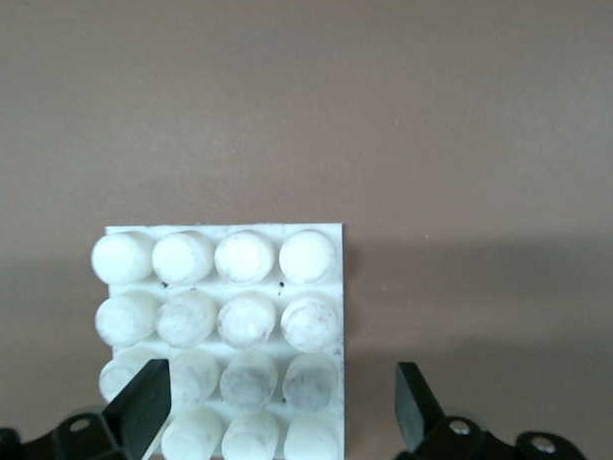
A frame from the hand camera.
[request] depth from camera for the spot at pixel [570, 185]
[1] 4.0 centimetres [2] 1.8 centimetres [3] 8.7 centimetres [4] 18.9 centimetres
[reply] [4] 18.9 centimetres
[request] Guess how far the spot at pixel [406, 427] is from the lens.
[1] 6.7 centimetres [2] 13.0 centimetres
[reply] [2] 13.0 centimetres
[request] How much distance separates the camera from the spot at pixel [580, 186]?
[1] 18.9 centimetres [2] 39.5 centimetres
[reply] [1] 18.9 centimetres
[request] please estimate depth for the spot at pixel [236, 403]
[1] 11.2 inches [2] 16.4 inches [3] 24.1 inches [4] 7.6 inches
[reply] [4] 7.6 inches
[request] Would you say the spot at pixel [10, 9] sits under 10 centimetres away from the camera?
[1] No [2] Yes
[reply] [1] No
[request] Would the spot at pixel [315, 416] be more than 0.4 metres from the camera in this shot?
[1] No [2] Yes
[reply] [1] No
